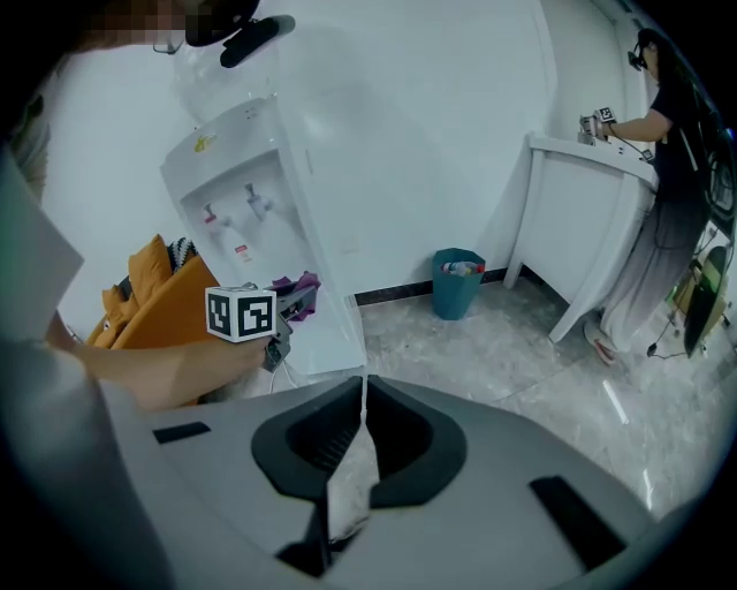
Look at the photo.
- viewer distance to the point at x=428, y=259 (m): 0.80
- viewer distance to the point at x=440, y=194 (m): 0.60
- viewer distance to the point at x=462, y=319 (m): 0.78
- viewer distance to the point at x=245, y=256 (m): 0.35
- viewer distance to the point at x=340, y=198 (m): 0.59
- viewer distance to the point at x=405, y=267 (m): 0.82
